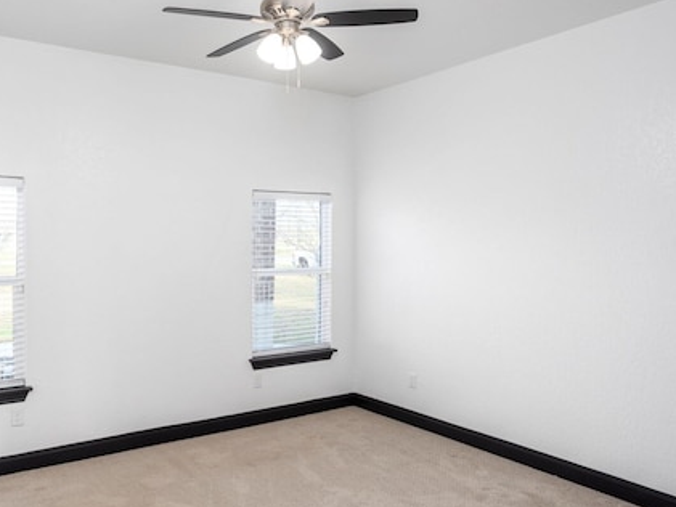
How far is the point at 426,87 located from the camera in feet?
15.1

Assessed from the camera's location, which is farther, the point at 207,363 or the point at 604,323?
the point at 207,363

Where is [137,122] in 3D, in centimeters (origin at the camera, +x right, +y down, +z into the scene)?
(-140, -91, 400)

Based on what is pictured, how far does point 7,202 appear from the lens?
3493 millimetres

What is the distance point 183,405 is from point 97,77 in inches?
93.5

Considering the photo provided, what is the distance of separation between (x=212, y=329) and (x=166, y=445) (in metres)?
0.87

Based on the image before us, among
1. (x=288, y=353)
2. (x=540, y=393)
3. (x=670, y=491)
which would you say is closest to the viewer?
(x=670, y=491)

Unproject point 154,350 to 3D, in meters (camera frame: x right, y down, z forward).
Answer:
(-1.30, 0.69, 4.10)

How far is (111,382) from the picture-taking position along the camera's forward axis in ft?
12.8

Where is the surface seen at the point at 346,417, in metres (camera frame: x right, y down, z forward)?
(0.05, 1.32, 4.85)

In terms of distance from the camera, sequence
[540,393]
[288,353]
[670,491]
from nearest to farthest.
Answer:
1. [670,491]
2. [540,393]
3. [288,353]

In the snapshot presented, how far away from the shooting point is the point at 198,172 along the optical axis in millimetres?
4303

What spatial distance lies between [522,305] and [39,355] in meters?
3.12

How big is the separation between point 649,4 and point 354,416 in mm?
3433

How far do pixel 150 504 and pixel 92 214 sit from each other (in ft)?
6.10

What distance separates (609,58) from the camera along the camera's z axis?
3550 millimetres

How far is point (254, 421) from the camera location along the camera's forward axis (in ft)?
15.0

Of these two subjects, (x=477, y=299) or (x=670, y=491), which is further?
(x=477, y=299)

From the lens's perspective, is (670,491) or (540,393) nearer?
(670,491)

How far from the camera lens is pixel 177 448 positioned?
402 centimetres

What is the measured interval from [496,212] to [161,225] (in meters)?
2.33

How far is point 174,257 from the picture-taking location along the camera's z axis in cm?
419

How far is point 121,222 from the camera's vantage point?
394 cm
